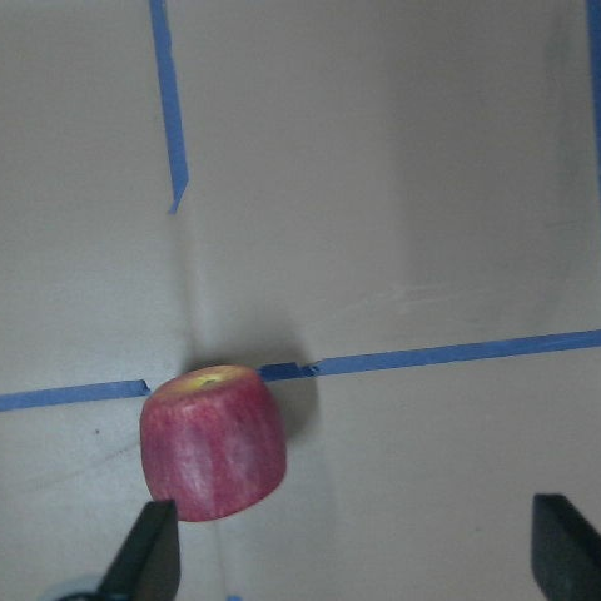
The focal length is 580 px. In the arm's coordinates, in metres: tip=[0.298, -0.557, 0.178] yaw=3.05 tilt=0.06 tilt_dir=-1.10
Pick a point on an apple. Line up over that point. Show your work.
Apple: at (209, 425)
Spot straight below the gripper: (340, 386)
Gap right in the picture ≈ -0.065 m
Gap up in the picture ≈ -0.006 m
Picture right, in the arm's axes = (cos(yaw), sin(yaw)) = (cos(3.05), sin(3.05)) = (-0.996, 0.091)
Picture up, in the arm's axes = (-sin(yaw), cos(yaw)) = (-0.091, -0.996)
Move = gap right × picture right + gap up × picture up = -0.065 × (-0.996, 0.091) + (-0.006) × (-0.091, -0.996) = (0.065, 0.000) m
New position = tip + move = (0.298, -0.557) + (0.065, 0.000) = (0.363, -0.557) m
Length of the move = √(0.065² + 0.000²) = 0.065 m
Already lined up (within 0.02 m)? 0.065 ≥ 0.02, so no
